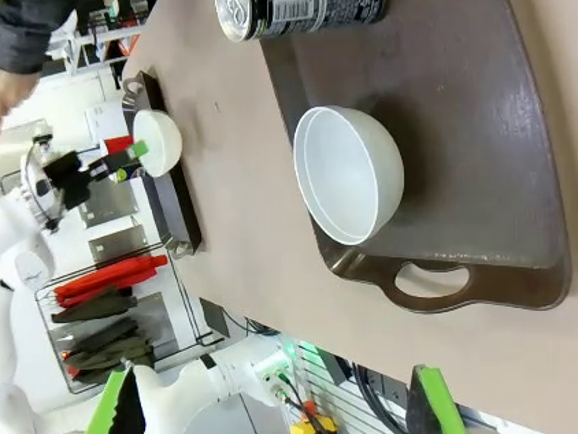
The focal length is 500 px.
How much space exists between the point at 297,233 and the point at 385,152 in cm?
26.8

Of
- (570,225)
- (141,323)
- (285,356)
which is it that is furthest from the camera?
(141,323)

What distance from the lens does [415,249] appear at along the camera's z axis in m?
0.413

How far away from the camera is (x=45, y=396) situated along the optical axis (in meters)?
3.926

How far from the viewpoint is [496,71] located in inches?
11.31

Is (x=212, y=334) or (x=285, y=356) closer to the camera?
(x=285, y=356)

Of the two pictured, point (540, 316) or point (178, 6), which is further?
point (178, 6)

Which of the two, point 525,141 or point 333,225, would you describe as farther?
point 333,225

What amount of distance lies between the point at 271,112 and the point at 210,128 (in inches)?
8.41

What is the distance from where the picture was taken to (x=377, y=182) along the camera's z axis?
34.2 centimetres

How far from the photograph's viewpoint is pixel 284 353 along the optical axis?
1117mm

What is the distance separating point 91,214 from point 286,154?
395.6 centimetres

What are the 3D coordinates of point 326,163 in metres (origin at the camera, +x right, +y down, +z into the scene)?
(0.033, -0.047, 0.437)

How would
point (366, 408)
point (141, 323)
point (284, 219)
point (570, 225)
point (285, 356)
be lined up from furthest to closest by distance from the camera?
point (141, 323) > point (285, 356) > point (366, 408) > point (284, 219) > point (570, 225)

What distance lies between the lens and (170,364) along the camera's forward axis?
439.3cm

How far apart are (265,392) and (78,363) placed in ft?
11.602

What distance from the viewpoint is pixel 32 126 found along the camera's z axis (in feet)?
12.810

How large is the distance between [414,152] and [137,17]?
9.837 feet

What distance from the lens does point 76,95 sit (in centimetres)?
408.6

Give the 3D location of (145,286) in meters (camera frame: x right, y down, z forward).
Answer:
(-1.302, 0.631, 4.367)

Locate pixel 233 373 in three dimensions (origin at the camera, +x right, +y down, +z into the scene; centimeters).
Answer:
(-12.5, 35.6, 109.2)

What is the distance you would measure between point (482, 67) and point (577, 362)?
0.677 ft

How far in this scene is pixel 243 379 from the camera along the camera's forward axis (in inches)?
43.19
